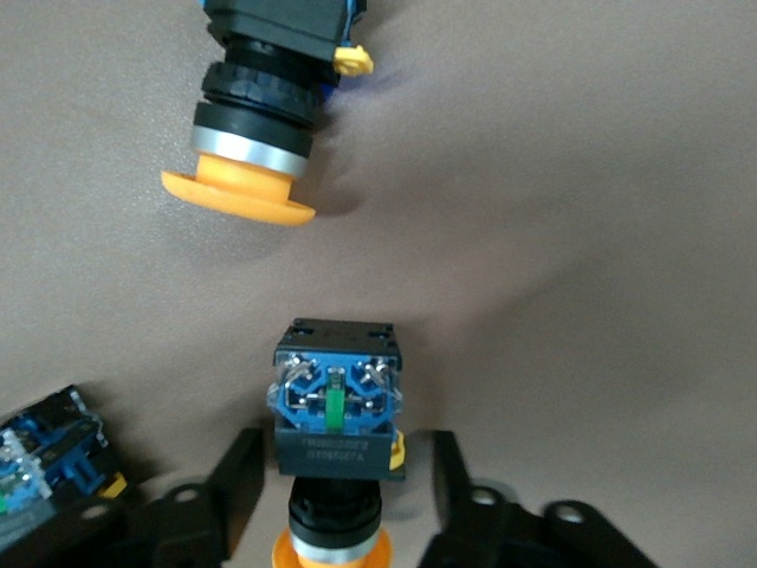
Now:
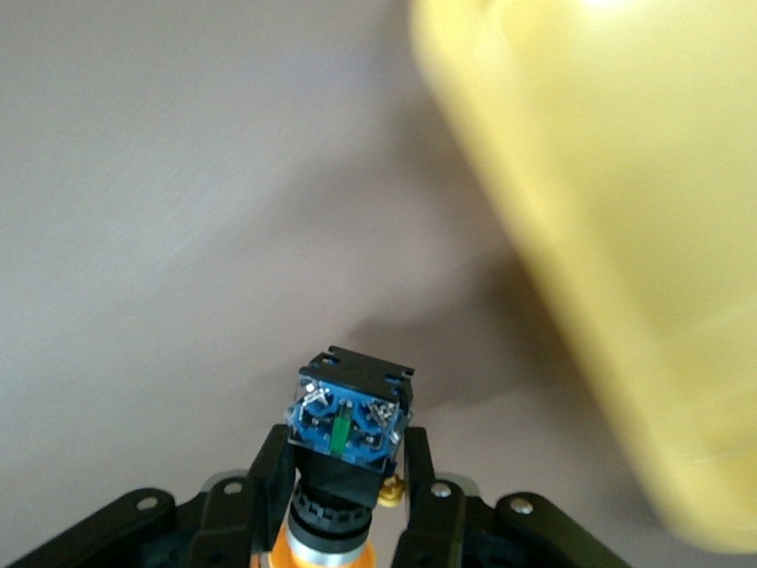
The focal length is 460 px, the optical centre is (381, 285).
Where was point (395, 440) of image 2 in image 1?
moved
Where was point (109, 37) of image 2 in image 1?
out of view
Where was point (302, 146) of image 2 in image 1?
out of view
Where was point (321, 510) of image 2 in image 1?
moved
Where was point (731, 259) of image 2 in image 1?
out of view
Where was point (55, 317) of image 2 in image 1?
out of view
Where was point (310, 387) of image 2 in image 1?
moved
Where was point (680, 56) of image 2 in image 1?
out of view
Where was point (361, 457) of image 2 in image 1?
moved
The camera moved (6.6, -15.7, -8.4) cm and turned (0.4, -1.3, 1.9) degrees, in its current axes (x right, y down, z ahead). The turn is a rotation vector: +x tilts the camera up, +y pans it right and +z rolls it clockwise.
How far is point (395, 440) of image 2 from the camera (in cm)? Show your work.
In image 1: it moved, so can't triangulate
Depth by eye ≈ 13.3 cm
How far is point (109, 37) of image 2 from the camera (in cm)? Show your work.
In image 1: out of view, so can't triangulate
Depth by eye ≈ 17.2 cm
